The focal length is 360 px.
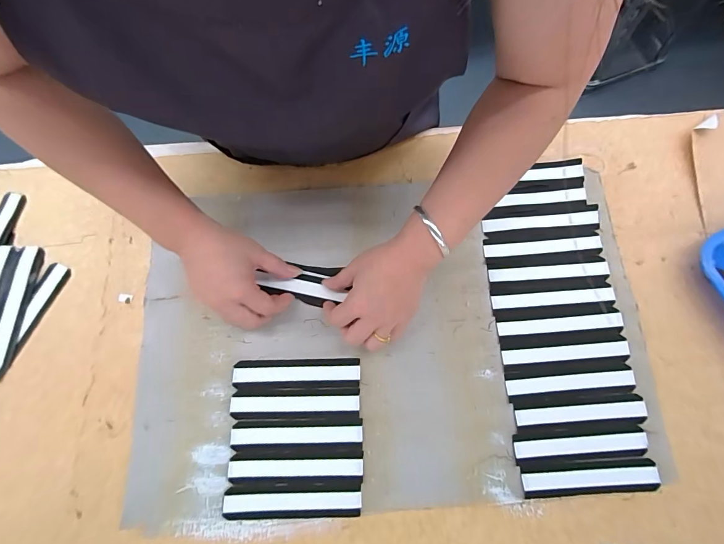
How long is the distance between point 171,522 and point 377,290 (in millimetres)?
314

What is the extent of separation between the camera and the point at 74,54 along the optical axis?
0.209m

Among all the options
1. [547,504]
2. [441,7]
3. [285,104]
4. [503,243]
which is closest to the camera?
[441,7]

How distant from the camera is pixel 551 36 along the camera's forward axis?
0.238 metres

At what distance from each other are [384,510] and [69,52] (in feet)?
1.449

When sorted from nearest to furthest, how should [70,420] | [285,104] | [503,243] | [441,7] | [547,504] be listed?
[441,7]
[285,104]
[547,504]
[70,420]
[503,243]

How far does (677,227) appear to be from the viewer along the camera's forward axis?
42.6 centimetres

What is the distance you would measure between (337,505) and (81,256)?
41.8 cm

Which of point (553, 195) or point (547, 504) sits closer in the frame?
point (547, 504)

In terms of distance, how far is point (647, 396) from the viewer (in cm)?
37.5

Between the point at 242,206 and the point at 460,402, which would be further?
the point at 242,206

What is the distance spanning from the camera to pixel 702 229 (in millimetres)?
418

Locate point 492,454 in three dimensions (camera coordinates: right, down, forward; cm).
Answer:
(13.9, 19.2, 37.4)

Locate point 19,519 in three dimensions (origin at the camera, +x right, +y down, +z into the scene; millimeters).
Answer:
(-344, 249, 376)

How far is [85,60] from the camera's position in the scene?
21.5cm

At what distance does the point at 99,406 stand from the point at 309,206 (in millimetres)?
323

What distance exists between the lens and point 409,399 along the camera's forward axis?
15.45 inches

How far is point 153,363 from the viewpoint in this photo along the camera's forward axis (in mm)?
414

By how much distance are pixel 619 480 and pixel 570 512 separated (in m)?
0.063

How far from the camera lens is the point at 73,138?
29.8cm

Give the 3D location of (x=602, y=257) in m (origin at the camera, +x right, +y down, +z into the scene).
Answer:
(0.289, -0.017, 0.420)

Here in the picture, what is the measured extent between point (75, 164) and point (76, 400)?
26.3 cm

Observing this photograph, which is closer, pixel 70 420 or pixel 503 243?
pixel 70 420
